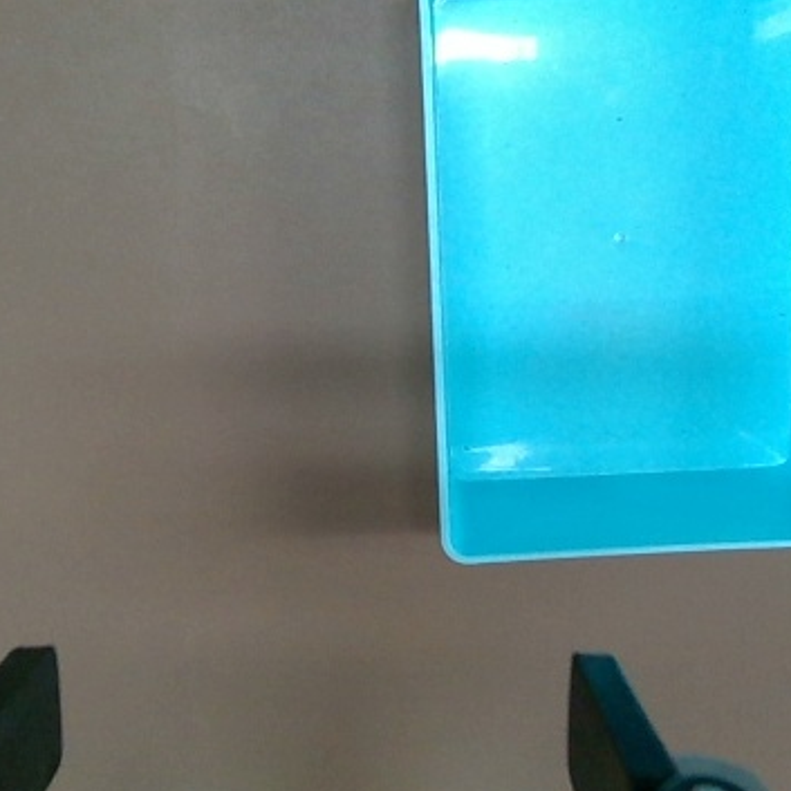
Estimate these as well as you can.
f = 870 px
Input: Should the end effector go left or right so it's aligned with the blue box at (675, 99)?
A. left B. right
Output: B.
Input: wrist camera vertical offset from the tool axis to the blue box at (675, 99)
A. down: 0.172 m B. up: 0.172 m
Output: B.
Input: From the tips of the fingers, how far forward along the approach axis is the blue box at (675, 99)?
A. 0.634 m B. 1.099 m C. 0.211 m D. 0.366 m
Output: D.
